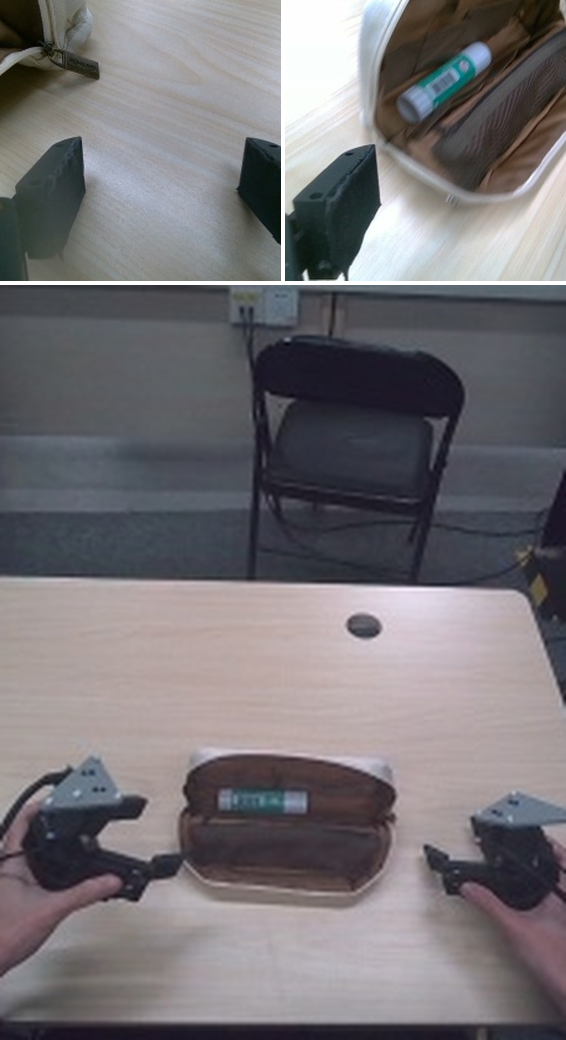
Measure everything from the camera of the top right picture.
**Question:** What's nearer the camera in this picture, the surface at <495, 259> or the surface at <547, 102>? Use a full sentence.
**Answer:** Between the surface at <495, 259> and the surface at <547, 102>, the lens is nearest to the surface at <495, 259>.

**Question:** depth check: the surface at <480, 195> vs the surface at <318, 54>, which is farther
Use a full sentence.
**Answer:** Given the surface at <480, 195> and the surface at <318, 54>, the farther one from the lens is the surface at <318, 54>.

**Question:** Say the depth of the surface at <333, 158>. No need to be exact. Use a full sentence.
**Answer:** In camera coordinates, the surface at <333, 158> has a depth of 20 cm.

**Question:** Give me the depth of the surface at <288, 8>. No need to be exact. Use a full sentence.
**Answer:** The surface at <288, 8> appears at a camera distance of 30 cm.

